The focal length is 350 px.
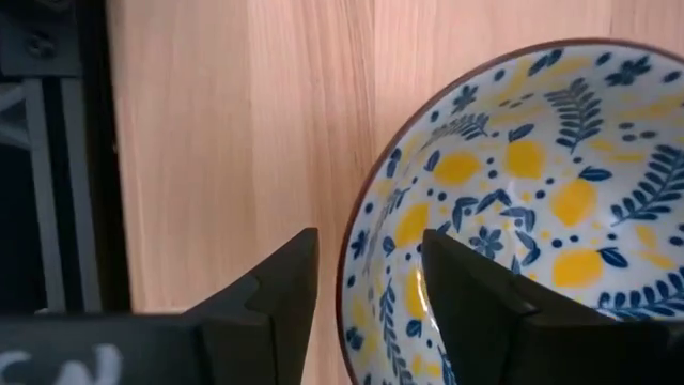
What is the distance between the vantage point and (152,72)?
15.4 centimetres

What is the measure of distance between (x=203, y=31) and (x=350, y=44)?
0.219ft

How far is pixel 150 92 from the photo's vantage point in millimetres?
155

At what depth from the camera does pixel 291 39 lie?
15.8 centimetres

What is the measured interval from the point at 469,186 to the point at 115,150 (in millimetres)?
151

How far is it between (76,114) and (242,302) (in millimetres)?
124

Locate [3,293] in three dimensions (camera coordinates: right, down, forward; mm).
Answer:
(-142, 43, 144)

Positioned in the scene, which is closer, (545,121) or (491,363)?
(491,363)

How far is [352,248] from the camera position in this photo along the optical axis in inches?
3.26

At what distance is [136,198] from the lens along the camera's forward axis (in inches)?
6.22

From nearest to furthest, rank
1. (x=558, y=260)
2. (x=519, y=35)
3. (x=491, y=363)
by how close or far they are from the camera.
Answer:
(x=491, y=363), (x=558, y=260), (x=519, y=35)

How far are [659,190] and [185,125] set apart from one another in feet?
0.60

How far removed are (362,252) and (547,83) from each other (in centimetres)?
6.8

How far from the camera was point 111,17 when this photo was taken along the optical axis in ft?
0.49

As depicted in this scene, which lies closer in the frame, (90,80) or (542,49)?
(542,49)

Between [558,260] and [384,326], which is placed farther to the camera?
[558,260]

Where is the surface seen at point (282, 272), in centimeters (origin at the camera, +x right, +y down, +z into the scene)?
(-1.3, 1.7, 7.4)

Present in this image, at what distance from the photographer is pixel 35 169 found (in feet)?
0.45

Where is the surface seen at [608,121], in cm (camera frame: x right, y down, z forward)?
(8.0, -2.1, 10.2)

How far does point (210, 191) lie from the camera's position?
0.16 meters

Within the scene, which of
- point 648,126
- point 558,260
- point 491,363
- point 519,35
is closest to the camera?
point 491,363

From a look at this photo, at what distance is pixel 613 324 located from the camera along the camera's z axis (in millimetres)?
43

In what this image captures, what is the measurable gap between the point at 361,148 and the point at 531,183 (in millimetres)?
73
